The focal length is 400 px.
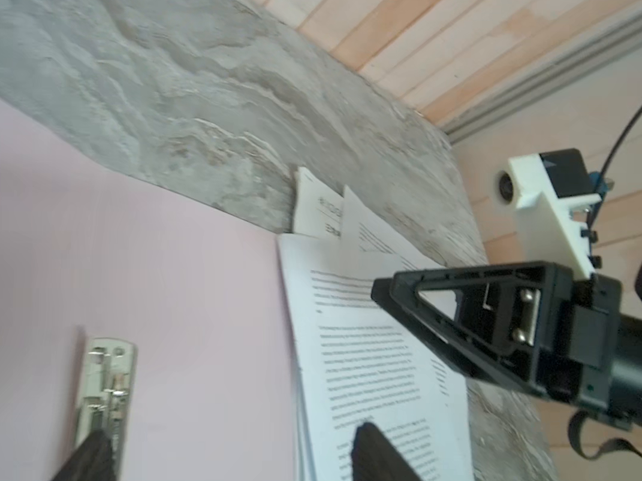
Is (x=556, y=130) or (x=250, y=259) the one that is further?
(x=556, y=130)

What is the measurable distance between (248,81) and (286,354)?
251 millimetres

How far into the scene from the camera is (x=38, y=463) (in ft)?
0.56

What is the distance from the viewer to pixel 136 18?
30.5 centimetres

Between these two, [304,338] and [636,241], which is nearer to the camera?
[304,338]

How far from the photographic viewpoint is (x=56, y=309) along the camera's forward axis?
0.20m

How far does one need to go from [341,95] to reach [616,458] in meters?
0.60

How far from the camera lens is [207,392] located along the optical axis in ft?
0.82

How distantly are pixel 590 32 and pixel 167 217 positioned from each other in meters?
0.73

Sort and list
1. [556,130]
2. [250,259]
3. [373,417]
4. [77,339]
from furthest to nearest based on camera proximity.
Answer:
[556,130]
[373,417]
[250,259]
[77,339]

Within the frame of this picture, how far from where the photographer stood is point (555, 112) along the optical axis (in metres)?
0.77

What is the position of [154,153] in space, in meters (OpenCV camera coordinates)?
(-0.124, -0.060, 0.277)

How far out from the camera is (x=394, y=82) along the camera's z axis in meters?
0.69

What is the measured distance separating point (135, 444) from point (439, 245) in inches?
19.14

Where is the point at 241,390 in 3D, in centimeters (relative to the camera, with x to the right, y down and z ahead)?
(-5.5, 9.5, 27.3)

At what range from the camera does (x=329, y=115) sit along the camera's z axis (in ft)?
1.64

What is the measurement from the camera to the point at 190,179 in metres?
0.30

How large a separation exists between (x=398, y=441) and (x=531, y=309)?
201 mm

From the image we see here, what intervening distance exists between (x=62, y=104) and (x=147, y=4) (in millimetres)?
142

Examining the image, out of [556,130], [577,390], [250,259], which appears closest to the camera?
[577,390]

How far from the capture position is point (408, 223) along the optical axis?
56.1cm

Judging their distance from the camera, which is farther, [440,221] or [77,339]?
[440,221]

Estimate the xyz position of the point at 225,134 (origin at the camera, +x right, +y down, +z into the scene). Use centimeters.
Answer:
(-8.6, -8.8, 34.5)
